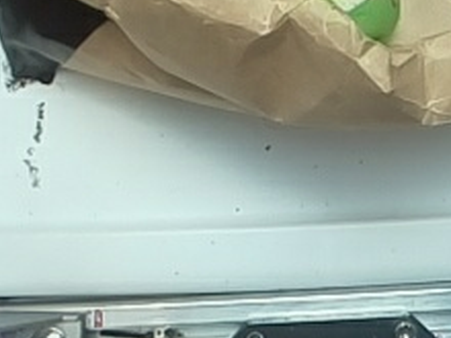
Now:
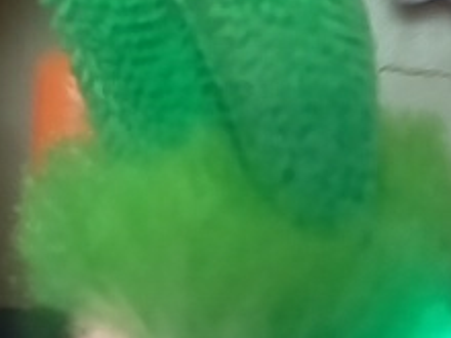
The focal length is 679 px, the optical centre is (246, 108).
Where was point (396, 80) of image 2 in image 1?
out of view
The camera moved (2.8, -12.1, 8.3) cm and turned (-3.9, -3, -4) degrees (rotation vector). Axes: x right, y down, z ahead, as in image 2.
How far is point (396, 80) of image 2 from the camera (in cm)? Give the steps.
In image 1: out of view, so can't triangulate
Depth by eye: about 21.1 cm
